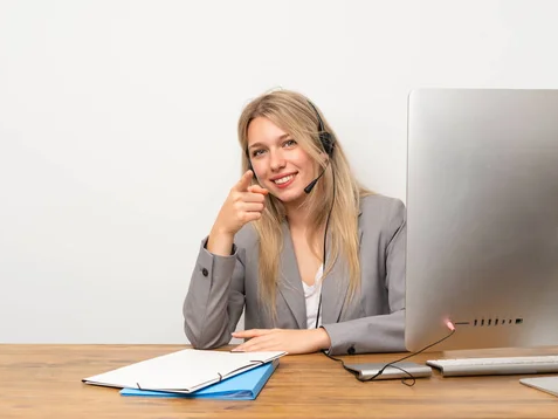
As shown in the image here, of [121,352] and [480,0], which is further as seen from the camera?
[480,0]

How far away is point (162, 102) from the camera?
2314 millimetres

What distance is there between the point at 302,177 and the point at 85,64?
0.92m

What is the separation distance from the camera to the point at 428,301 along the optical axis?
1066mm

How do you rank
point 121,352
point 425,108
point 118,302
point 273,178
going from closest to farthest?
point 425,108, point 121,352, point 273,178, point 118,302

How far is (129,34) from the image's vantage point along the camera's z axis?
232 cm

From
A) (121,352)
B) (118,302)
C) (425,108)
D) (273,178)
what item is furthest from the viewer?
(118,302)

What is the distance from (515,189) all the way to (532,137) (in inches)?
3.4

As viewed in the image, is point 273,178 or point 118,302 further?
point 118,302

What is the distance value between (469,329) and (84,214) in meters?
1.62

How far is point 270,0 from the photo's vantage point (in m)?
2.30

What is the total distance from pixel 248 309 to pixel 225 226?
1.43 feet

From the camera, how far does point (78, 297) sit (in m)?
2.37

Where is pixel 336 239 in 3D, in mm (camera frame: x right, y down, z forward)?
(173, 90, 1972)

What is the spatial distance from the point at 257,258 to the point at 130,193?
23.8 inches

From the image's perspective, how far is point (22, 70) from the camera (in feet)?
7.67

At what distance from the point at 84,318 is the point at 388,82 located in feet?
4.51

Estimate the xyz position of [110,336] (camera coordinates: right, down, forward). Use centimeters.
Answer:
(-60, 46, 236)

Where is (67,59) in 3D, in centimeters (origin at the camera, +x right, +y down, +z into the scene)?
(-75, -53, 233)

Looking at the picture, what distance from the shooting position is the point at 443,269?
3.47 ft

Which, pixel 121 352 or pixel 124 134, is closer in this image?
pixel 121 352

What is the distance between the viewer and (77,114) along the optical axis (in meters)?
2.33

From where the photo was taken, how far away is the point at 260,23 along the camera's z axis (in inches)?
90.4
